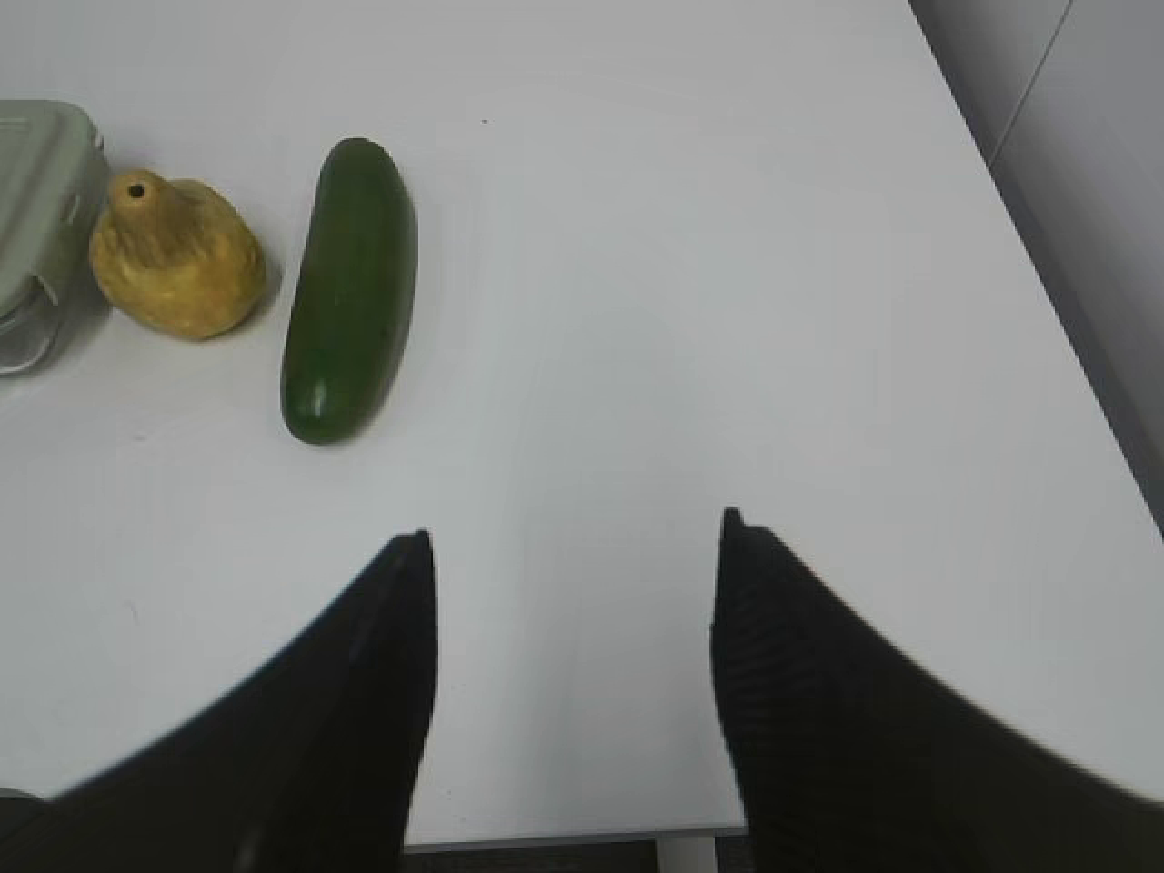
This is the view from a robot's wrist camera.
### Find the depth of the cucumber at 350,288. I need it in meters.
0.400 meters

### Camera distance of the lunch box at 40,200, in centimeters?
39.3 centimeters

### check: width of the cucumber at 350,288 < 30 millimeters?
No

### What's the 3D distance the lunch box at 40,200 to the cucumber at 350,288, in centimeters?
13.8 centimeters

